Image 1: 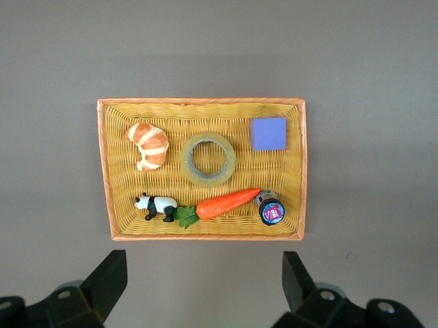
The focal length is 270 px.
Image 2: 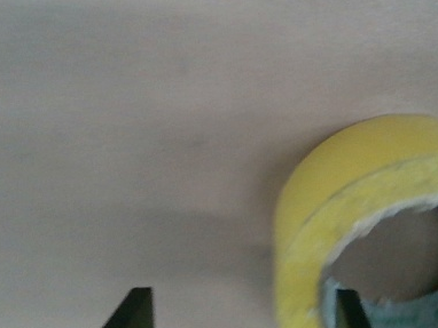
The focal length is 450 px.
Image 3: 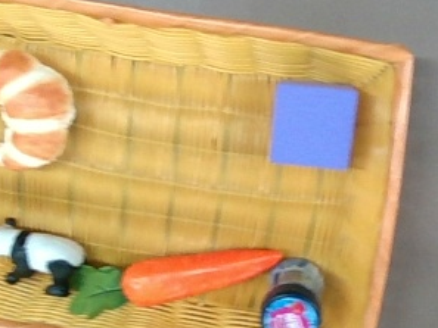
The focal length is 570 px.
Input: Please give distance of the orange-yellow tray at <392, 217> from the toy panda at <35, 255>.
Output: I'd say 31.1cm.
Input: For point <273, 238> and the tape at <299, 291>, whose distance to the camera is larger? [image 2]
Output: I think point <273, 238>.
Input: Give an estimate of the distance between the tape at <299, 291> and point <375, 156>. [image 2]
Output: It's about 4.9cm.
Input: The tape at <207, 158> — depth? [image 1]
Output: Around 57.6cm.
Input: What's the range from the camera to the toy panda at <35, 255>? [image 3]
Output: Somewhere near 52.1cm.
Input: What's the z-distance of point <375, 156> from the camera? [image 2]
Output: It's 13.2cm away.
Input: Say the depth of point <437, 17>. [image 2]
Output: Maybe 15.3cm.
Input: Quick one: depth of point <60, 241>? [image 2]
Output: 20.6cm from the camera.
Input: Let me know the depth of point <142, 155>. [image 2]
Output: Estimated at 18.6cm.
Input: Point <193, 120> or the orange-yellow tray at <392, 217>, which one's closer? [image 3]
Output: The orange-yellow tray at <392, 217> is closer.
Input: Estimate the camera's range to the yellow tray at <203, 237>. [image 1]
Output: Estimated at 53.7cm.
